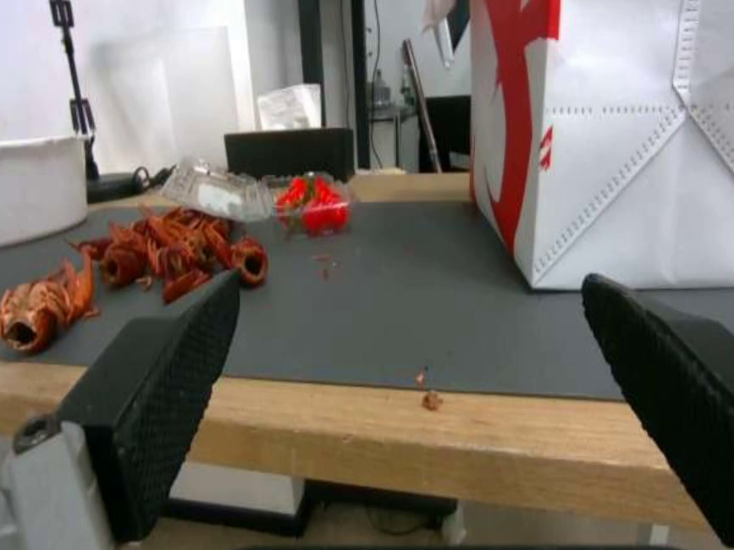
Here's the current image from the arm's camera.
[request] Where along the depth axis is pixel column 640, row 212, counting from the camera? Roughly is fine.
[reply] I'd say 11 inches.
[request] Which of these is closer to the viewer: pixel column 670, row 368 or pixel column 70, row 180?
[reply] Pixel column 670, row 368, it seems.
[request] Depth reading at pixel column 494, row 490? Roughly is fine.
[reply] Estimated at 7 inches.
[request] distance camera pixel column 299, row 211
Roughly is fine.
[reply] That's 18 inches.
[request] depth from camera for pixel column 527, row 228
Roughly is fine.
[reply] 12 inches.
